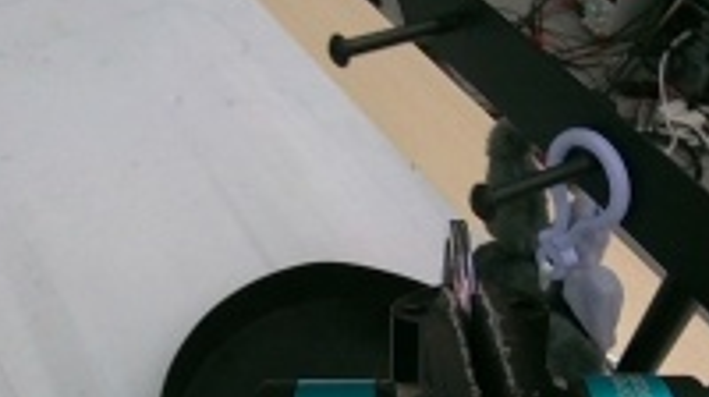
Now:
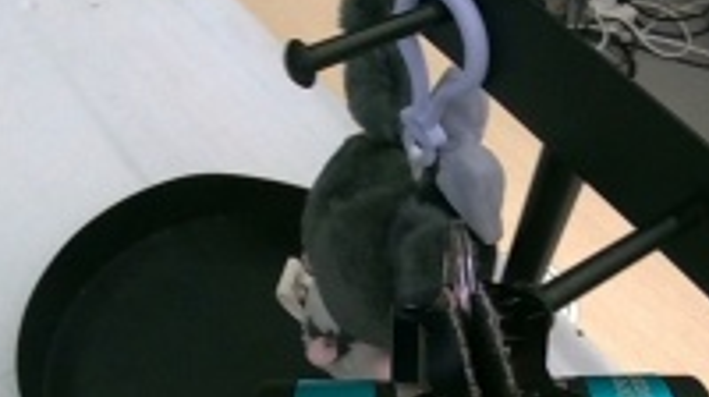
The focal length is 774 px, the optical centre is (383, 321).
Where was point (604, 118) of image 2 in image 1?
out of view
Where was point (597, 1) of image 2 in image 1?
[667, 107]
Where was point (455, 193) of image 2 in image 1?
[580, 306]
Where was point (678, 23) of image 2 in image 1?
out of view
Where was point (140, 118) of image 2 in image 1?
[266, 205]
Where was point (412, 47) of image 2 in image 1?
[558, 185]
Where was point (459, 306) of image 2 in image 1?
on the gripper
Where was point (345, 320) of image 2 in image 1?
out of view
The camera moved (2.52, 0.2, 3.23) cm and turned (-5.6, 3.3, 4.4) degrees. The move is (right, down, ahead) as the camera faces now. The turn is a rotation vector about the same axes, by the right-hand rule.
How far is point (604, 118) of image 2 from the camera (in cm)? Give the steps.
Same point in image 1: out of view, so can't triangulate
Depth by eye ≈ 14.4 cm
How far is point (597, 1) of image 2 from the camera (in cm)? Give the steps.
Same point in image 1: (667, 107)
Lens distortion: small
With the camera's turn undone = (667, 107) rotated by (5.6, -3.3, -4.4) degrees = (606, 8)
Parallax in x = 606 - 597 = 9 px, too small to triangulate
Depth by eye ≈ 144.8 cm
